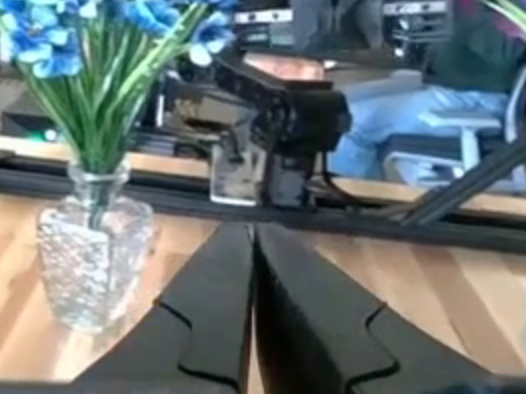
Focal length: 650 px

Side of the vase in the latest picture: left.
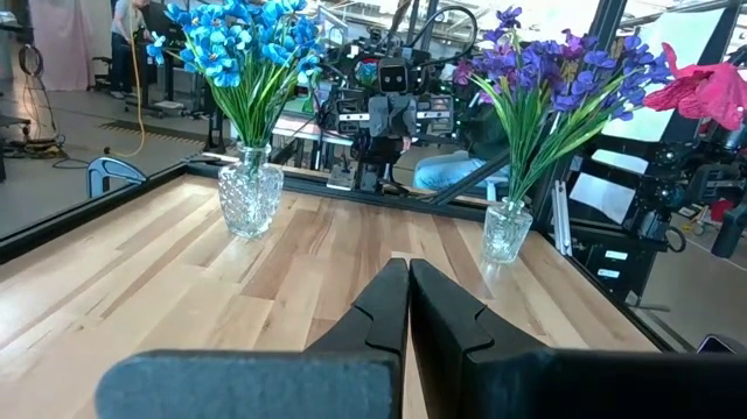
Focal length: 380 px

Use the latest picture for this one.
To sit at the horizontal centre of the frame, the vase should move left.
